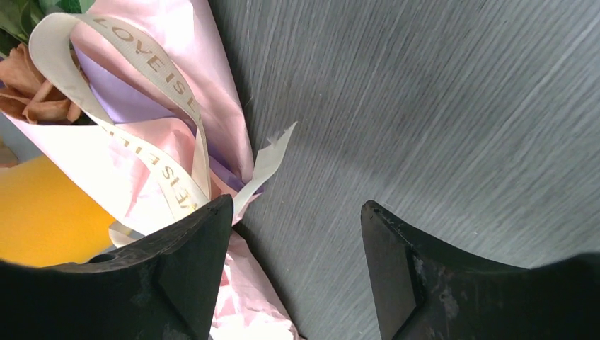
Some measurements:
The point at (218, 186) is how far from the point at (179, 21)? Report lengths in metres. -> 0.101 m
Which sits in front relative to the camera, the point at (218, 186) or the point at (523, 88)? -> the point at (523, 88)
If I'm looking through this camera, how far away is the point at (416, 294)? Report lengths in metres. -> 0.080 m
